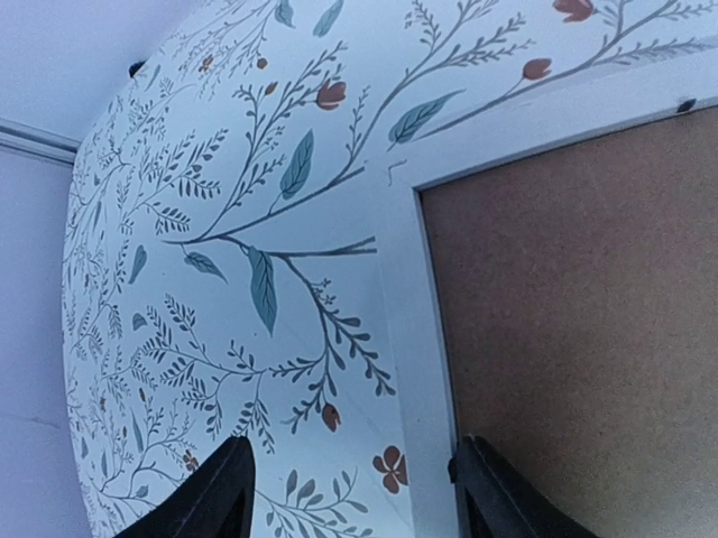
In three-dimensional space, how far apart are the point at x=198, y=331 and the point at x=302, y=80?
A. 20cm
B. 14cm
B.

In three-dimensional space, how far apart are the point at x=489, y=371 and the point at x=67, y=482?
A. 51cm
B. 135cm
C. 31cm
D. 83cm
A.

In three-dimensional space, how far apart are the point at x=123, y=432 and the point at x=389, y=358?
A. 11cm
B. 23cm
B.

